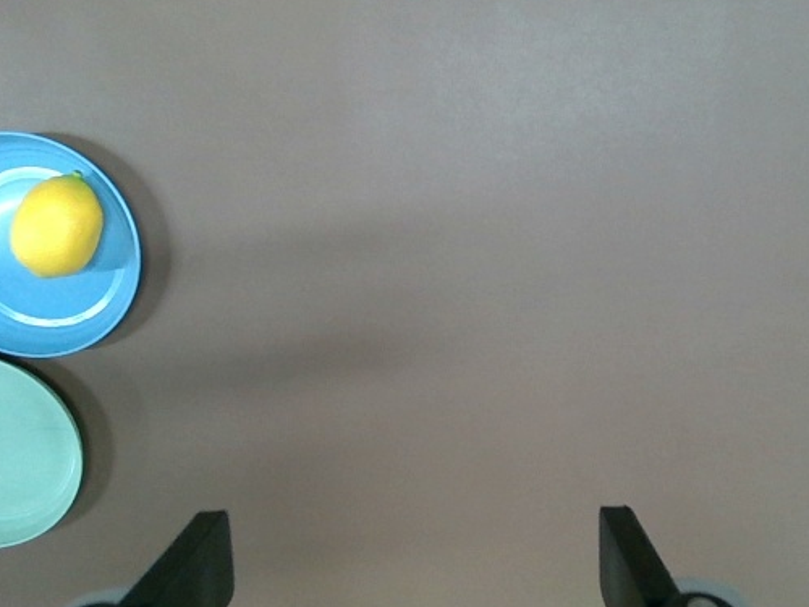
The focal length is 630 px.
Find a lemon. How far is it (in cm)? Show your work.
Pixel: (57, 222)
Opposite edges: (22, 263), (93, 192)
Size in the image = sqrt((93 - 22)^2 + (263 - 192)^2) = 100 px
True size ≈ 8.1 cm
Distance = focal length * true size / size in the image = 630 * 8.1 / 100 = 51.0 cm
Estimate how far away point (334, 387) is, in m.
0.605
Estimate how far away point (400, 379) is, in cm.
60.4
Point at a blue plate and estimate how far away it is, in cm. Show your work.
Pixel: (13, 311)
Opposite edges: (38, 136), (38, 356)
Size in the image = 356 - 136 = 220 px
True size ≈ 19.7 cm
Distance = focal length * true size / size in the image = 630 * 19.7 / 220 = 56.4 cm
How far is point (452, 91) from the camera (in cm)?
54.6
